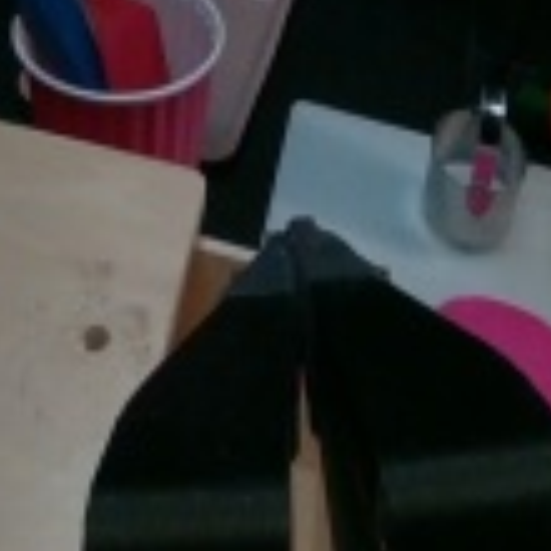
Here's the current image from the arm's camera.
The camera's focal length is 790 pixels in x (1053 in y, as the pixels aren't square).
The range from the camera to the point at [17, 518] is 22.5 centimetres.
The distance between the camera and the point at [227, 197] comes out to 50.6 centimetres.
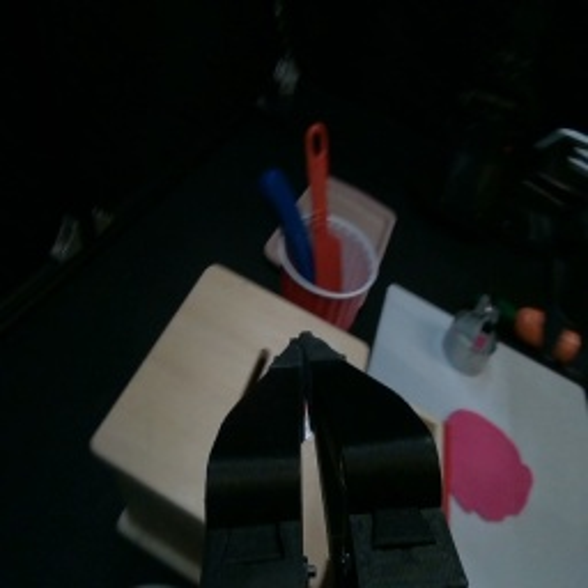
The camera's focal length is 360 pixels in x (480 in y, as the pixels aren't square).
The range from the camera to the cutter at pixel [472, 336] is 46.3 centimetres.
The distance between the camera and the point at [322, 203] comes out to 38.4 centimetres.
